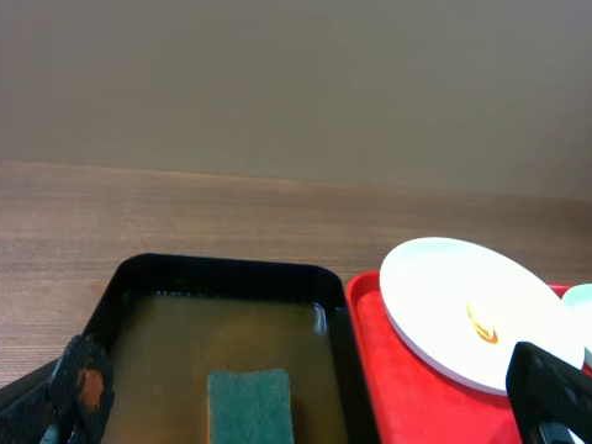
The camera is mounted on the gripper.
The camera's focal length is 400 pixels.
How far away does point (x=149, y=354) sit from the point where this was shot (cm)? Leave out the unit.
30.0
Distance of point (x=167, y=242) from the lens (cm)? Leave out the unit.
43.6
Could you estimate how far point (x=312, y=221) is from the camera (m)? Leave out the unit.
0.520
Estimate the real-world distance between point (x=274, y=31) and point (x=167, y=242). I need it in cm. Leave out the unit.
30.3
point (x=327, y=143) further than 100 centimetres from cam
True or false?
false
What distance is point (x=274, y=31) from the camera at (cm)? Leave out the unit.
52.0
